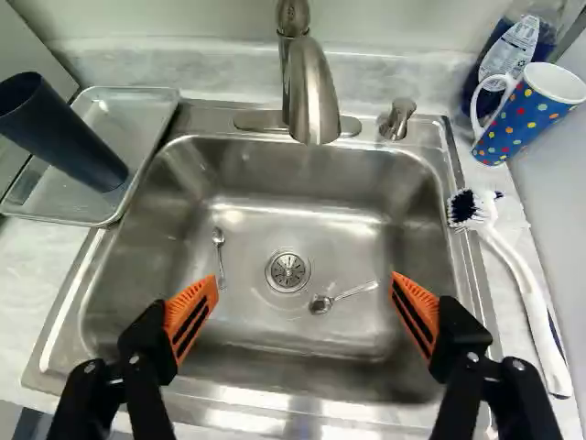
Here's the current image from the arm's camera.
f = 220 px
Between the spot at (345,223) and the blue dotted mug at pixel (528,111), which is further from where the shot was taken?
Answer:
the spot at (345,223)
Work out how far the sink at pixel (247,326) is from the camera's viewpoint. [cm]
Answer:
approx. 48.7cm
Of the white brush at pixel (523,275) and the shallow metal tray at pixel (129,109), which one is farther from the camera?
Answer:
the shallow metal tray
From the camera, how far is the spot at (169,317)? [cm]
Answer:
approx. 12.6cm
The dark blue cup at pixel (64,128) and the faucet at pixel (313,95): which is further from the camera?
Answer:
the dark blue cup
